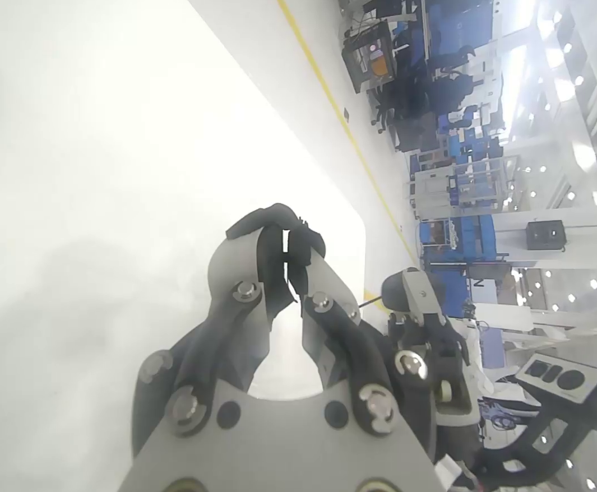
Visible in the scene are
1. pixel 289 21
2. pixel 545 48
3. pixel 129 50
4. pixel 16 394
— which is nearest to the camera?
pixel 16 394

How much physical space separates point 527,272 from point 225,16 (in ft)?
26.557

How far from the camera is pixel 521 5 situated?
15.925ft

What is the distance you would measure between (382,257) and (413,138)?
2210 mm

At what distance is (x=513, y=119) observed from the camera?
572.9 centimetres

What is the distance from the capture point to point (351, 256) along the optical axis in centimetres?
63.4

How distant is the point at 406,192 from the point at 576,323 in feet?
17.417

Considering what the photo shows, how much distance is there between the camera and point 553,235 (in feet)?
18.278

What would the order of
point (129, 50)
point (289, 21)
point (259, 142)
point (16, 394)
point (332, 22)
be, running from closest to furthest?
point (16, 394), point (129, 50), point (259, 142), point (289, 21), point (332, 22)

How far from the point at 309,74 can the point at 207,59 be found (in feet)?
6.379

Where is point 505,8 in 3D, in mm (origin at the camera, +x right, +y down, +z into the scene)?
(4040, -4668, 4877)

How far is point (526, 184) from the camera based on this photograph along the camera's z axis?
587.2cm

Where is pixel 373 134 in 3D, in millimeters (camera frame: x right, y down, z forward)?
(984, -1490, 3290)

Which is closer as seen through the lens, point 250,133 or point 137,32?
point 137,32

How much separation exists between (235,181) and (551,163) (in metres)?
7.952

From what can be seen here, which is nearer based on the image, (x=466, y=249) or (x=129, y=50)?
(x=129, y=50)

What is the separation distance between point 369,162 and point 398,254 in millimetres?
1740

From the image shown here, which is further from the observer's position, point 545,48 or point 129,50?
point 545,48

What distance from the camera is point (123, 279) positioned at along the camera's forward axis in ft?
0.637

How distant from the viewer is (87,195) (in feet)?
0.574

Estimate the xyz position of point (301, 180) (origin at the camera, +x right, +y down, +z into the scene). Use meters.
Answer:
(0.004, -0.119, 0.445)

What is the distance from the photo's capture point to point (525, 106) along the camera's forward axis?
5594 mm

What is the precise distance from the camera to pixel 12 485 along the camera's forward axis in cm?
14.1
